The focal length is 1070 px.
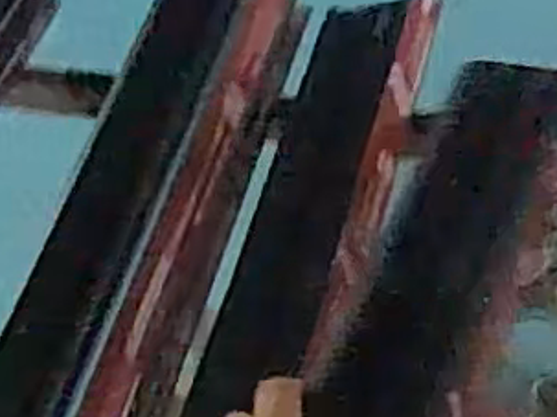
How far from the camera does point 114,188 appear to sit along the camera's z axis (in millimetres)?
705

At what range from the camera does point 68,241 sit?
2.253 ft

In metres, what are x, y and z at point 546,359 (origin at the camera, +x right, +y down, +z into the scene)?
(0.419, 0.236, 1.632)

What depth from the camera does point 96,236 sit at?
2.269 feet

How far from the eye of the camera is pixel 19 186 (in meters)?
0.929

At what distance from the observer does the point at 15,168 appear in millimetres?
925

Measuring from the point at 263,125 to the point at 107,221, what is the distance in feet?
0.619

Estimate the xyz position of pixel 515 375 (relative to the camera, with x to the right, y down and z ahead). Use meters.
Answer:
(0.364, 0.258, 1.610)

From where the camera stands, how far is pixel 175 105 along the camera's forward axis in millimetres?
739

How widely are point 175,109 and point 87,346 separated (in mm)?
180

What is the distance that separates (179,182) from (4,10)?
29.2 centimetres

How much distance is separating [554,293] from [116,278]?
45.71 inches

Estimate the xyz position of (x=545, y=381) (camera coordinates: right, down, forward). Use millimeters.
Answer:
(411, 267, 1609)

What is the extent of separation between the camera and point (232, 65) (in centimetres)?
77.4

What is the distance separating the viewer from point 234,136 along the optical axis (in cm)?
77.9

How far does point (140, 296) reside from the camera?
26.14 inches

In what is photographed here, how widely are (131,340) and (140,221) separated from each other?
77mm
